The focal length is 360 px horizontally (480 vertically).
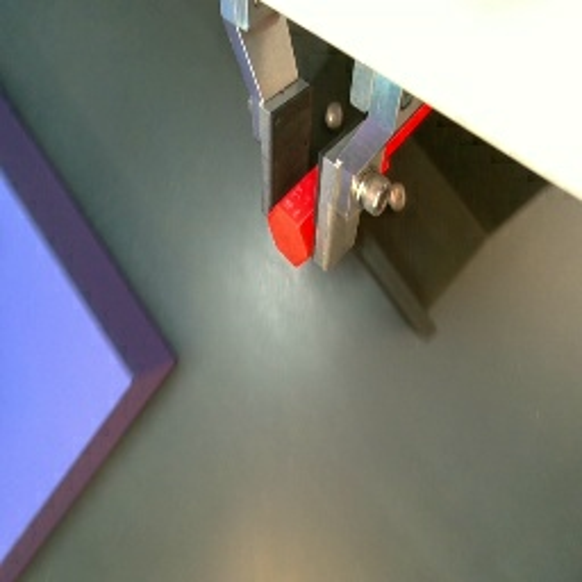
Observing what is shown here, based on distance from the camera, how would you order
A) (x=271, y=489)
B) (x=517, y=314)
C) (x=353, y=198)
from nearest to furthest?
(x=353, y=198)
(x=517, y=314)
(x=271, y=489)

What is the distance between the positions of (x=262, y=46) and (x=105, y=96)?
17.1 centimetres

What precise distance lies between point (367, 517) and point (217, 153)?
19.5cm

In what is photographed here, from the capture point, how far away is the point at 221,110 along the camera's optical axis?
8.97 inches

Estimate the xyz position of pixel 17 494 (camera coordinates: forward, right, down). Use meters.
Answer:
(0.197, -0.149, 0.084)

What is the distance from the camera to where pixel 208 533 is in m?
0.234

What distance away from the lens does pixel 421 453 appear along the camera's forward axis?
210mm

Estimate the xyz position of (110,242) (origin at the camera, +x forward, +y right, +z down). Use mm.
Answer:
(243, -119, -27)

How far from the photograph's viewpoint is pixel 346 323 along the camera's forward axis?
0.710 feet

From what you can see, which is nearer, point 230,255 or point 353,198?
point 353,198

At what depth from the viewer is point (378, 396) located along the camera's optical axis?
214 millimetres

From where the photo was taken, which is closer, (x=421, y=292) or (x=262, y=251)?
(x=421, y=292)

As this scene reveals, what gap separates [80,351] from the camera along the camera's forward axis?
18.8 cm

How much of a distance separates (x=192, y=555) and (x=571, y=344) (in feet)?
0.822

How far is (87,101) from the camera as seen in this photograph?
24.5 centimetres

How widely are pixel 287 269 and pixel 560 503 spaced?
0.602 feet

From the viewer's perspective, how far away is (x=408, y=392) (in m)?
0.211

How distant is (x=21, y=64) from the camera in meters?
0.253

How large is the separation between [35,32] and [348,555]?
34.1 cm

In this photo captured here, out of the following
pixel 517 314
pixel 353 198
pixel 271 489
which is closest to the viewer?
pixel 353 198

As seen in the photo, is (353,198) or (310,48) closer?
(353,198)

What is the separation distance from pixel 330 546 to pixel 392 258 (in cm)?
13.9

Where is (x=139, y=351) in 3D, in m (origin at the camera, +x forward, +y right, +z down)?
(0.204, -0.083, 0.025)
